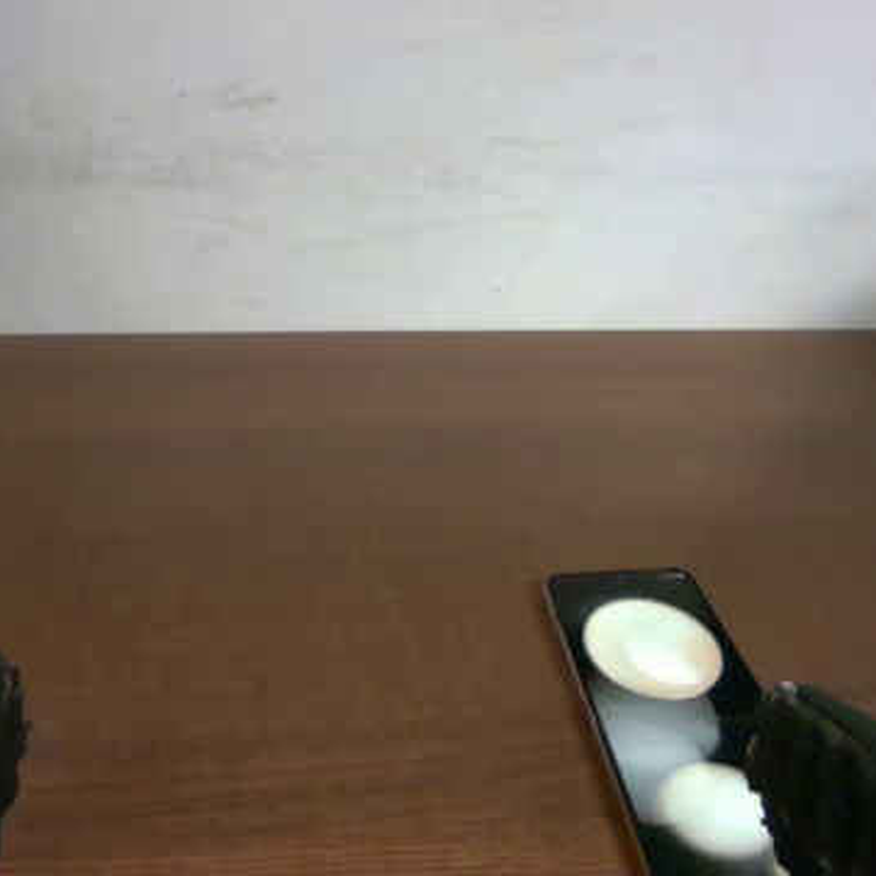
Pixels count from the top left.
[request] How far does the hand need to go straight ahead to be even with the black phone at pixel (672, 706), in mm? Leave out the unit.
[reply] 155
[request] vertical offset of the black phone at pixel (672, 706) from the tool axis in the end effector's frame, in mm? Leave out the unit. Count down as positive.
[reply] 152
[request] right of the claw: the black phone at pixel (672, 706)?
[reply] Yes.
